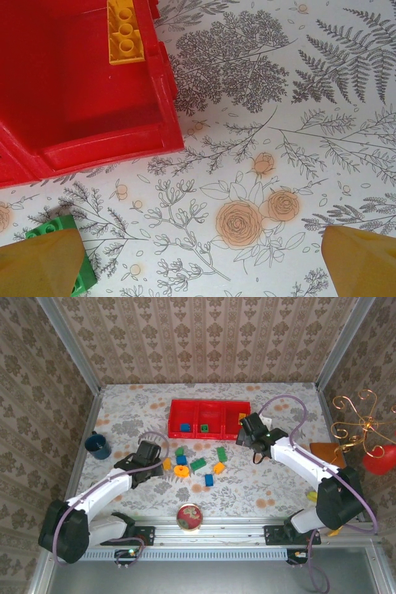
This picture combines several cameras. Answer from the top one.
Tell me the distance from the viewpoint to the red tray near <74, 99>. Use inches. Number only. 9.1
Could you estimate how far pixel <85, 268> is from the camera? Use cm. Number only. 20.0
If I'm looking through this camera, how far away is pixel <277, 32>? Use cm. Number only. 23.6
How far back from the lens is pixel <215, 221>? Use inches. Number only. 8.2
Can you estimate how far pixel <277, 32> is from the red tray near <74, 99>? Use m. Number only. 0.208
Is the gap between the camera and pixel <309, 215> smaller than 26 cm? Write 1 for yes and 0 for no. 1
